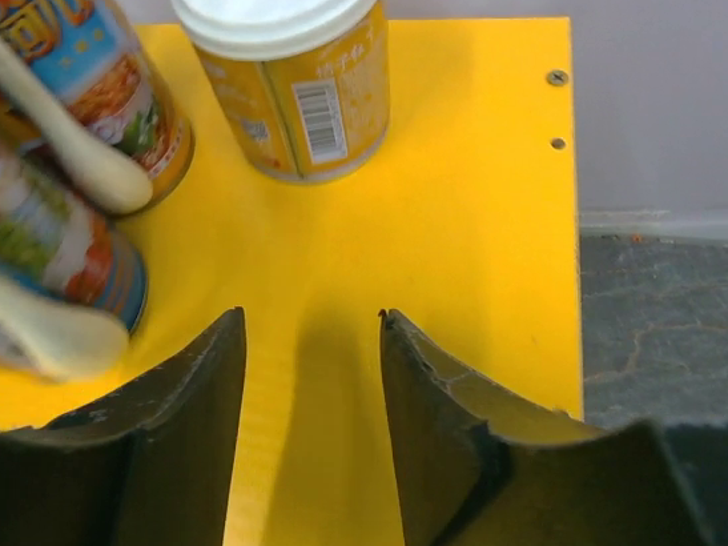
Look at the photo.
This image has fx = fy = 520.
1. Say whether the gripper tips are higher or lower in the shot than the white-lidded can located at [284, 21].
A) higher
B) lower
B
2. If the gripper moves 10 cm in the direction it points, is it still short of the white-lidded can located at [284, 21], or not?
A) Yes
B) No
B
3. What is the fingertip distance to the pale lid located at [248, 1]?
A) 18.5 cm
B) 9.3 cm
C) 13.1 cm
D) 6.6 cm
B
